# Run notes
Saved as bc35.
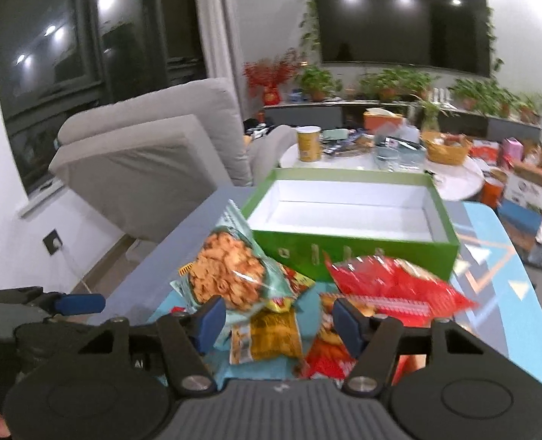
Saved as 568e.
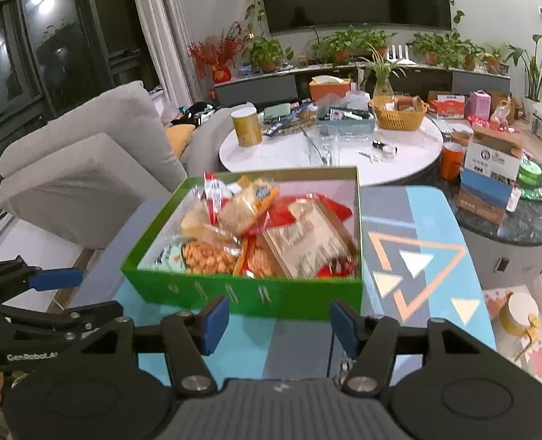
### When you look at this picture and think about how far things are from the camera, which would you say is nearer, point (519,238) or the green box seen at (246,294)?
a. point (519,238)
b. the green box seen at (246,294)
b.

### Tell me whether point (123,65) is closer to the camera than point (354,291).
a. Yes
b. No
b.

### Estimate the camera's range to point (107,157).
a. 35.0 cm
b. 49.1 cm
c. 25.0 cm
b.

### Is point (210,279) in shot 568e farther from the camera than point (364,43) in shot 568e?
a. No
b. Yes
a.

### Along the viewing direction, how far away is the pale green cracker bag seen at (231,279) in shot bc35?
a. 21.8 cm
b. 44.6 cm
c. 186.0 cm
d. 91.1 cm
a.

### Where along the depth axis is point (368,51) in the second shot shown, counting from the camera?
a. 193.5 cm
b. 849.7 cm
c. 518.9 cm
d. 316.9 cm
a.

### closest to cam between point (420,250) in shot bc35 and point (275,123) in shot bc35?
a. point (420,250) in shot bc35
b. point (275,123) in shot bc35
a.

